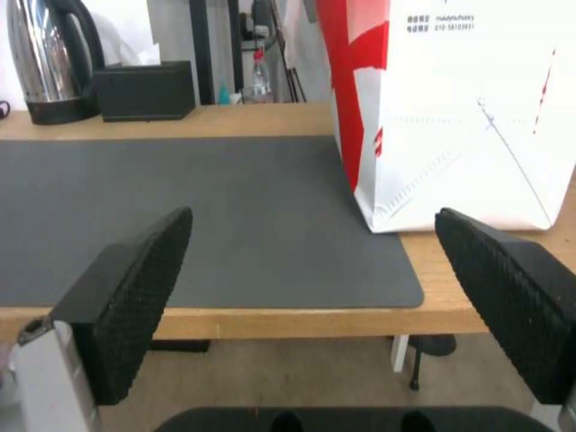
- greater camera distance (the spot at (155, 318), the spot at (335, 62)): spot at (335, 62)
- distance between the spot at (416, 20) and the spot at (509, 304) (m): 0.228
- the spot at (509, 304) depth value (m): 0.080
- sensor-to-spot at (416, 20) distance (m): 0.250
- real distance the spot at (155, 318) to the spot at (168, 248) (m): 0.018
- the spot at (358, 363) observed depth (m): 1.252
